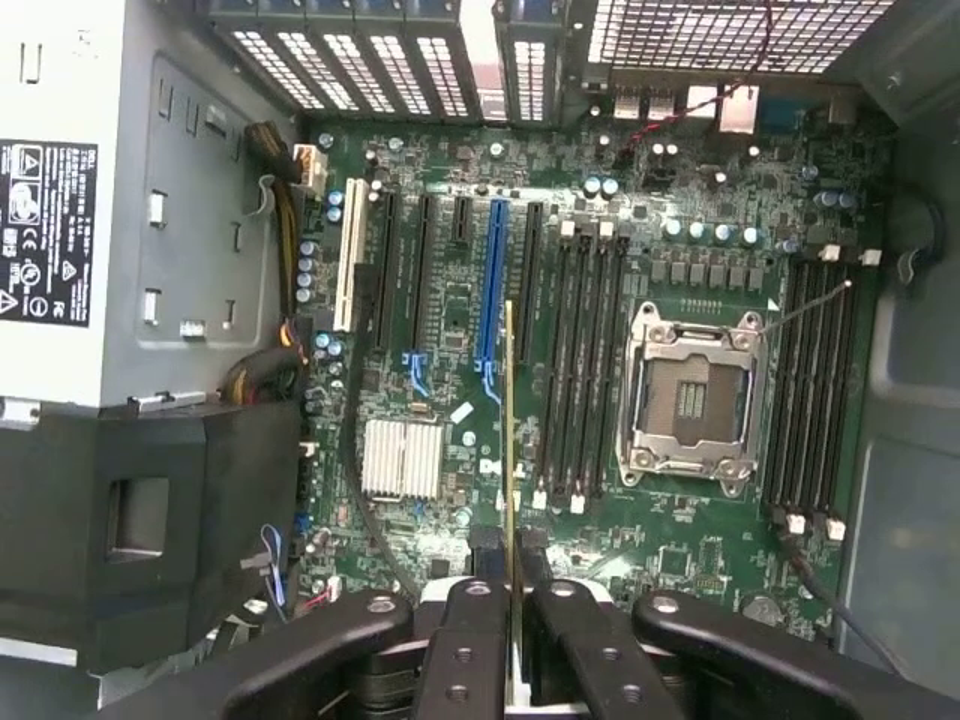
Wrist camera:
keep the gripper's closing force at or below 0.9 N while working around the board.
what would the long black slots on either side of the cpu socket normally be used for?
they're normally used to hold memory modules.
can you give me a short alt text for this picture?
a black robotic gripper reaching over a green dell motherboard inside an open computer case.
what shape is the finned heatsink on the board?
roughly square
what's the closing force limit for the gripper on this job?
the closing force limit is 0.9 N.
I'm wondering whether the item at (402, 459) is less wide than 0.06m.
Yep
